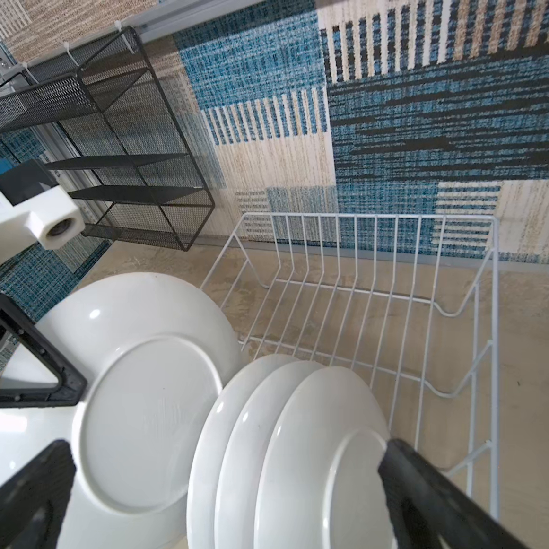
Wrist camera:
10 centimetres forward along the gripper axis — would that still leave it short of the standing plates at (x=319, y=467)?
No
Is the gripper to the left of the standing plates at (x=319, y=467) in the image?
Yes
